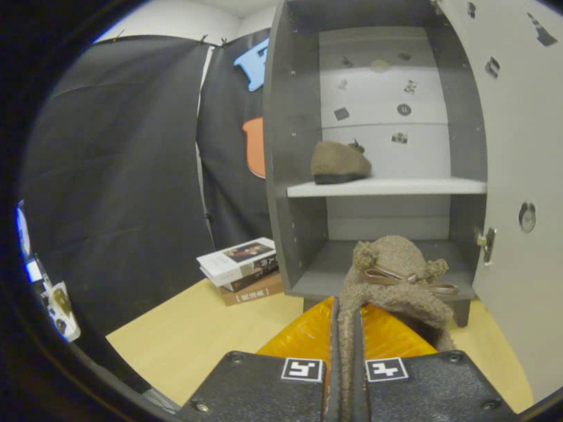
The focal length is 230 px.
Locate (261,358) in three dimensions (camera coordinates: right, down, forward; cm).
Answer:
(-1.3, 6.3, 6.9)

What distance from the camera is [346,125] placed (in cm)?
54.8

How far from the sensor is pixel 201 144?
3.377ft

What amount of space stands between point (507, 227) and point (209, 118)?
3.845ft

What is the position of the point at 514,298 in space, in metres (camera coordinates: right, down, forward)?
(0.244, 0.114, 0.126)

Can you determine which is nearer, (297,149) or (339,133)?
(297,149)

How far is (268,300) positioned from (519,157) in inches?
23.22

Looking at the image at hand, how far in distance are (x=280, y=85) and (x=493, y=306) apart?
53.4 centimetres

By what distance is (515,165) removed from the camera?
0.460 feet

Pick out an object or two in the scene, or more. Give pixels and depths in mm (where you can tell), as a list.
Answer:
- brown fuzzy shoe [340,162]: 355 mm
- white door [557,195]
- grey shoe cabinet [282,168]: 376 mm
- white shelf [419,186]: 277 mm

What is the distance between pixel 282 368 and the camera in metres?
0.063

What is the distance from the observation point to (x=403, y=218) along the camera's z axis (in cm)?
49.1

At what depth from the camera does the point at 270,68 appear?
329mm

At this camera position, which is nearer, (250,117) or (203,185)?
(250,117)

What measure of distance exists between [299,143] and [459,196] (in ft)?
1.196

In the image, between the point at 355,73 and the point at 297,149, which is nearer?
the point at 297,149

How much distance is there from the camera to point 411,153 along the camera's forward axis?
484mm

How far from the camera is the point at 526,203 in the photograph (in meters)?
0.124
